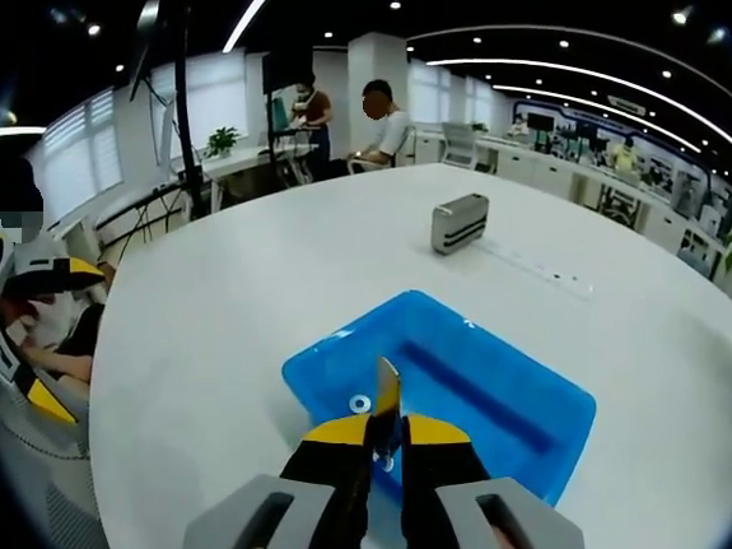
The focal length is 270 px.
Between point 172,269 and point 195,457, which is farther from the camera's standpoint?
point 172,269

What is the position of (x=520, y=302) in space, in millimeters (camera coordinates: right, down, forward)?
(177, 31, 272)

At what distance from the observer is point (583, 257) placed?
355 mm

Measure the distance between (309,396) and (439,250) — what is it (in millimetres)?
281

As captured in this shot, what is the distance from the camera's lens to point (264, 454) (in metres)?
0.148

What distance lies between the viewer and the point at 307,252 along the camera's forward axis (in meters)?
0.389

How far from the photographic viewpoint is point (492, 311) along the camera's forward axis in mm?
263

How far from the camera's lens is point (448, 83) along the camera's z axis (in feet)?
14.942

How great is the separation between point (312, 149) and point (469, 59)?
402.2cm

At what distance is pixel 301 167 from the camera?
219.2 centimetres

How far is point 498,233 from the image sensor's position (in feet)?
1.406

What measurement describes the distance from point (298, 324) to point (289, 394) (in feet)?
0.271

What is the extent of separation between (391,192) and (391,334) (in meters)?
0.489

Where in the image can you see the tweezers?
(388, 399)

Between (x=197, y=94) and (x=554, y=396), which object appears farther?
(x=197, y=94)

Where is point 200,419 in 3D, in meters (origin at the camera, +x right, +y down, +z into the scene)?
(-0.138, 0.115, 0.165)

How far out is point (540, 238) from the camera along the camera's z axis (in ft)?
1.361

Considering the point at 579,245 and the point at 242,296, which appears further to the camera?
the point at 579,245
